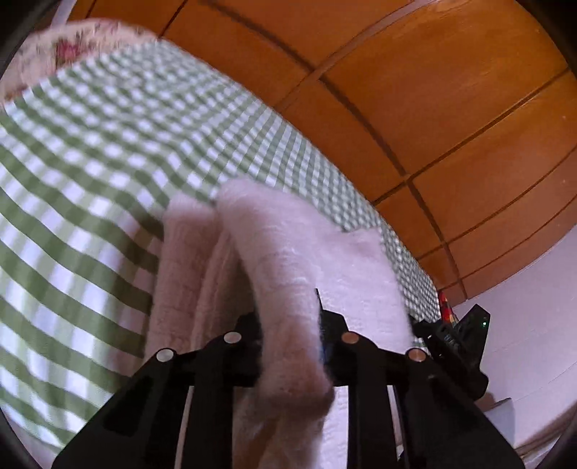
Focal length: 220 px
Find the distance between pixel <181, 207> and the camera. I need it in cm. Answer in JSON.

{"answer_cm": 15.6}

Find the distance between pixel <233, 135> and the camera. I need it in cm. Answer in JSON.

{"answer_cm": 28.8}

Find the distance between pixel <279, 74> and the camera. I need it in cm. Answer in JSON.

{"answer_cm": 39.4}

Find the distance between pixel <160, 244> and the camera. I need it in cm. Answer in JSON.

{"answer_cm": 14.9}

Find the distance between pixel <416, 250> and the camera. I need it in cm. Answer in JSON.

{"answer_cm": 80.1}

